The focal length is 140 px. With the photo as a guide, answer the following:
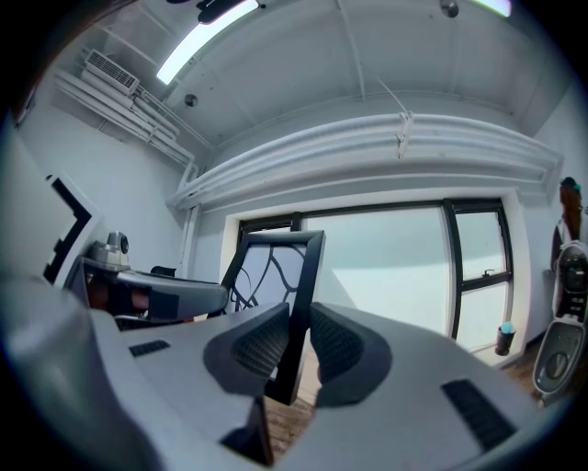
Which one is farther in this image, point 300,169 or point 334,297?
point 334,297

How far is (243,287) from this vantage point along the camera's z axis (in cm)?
13.6

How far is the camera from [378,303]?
1.169 meters

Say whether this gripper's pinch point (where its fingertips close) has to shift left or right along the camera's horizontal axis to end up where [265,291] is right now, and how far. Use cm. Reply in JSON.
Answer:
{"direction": "left", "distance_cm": 2.4}

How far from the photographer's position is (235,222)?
191.8 cm

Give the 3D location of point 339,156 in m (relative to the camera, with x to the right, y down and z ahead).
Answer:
(0.335, -0.612, 1.001)

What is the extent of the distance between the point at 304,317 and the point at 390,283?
4.798 feet

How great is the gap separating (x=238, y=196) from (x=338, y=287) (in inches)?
66.06

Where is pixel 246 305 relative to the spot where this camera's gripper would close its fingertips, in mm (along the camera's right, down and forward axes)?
(-44, 20, 19)

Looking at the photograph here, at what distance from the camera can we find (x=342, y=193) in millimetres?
1208

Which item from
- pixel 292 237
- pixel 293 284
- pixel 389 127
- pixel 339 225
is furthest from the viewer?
pixel 339 225

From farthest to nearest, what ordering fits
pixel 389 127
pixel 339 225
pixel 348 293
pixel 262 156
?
pixel 339 225 → pixel 348 293 → pixel 262 156 → pixel 389 127

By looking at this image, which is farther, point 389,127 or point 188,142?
point 188,142

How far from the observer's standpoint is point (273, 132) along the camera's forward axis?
5.552ft

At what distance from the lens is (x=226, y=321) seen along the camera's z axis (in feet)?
0.215

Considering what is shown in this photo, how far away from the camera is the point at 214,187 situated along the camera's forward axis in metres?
1.488

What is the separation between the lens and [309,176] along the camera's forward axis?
134.4 centimetres

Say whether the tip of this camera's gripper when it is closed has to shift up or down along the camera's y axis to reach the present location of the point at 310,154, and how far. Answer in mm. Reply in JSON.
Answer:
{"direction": "up", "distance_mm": 688}

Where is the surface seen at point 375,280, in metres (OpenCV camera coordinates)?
(0.776, 0.468, 1.238)

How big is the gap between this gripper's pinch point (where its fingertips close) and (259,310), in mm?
28

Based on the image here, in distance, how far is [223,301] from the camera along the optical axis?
4.80 inches

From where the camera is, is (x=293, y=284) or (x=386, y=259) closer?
(x=293, y=284)

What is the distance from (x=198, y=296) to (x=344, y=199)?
4.392 feet

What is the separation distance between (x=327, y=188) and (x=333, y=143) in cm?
43.9

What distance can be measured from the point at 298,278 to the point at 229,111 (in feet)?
8.421

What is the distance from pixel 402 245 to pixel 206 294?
1.581m

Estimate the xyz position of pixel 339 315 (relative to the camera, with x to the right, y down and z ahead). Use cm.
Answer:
(2.7, 5.2, 7.9)
